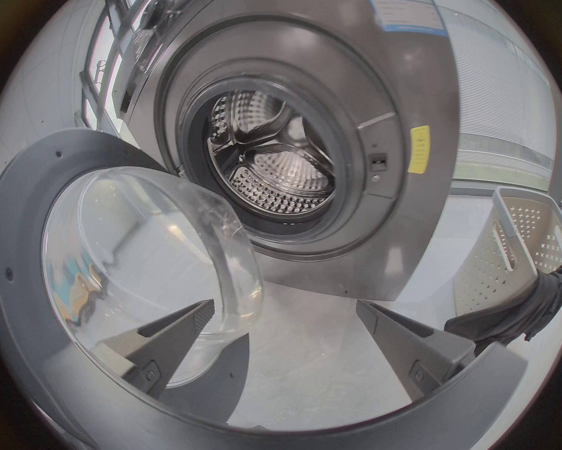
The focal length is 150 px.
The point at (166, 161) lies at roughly 28.5 centimeters from the camera.
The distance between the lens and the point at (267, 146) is 49.7 centimeters.
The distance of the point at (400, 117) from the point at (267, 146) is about 45.9 centimeters.
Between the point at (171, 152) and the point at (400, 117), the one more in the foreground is the point at (400, 117).
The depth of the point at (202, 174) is 30.8 centimeters.
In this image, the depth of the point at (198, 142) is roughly 25.9 centimeters.
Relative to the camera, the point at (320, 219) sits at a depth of 29.6 centimeters.
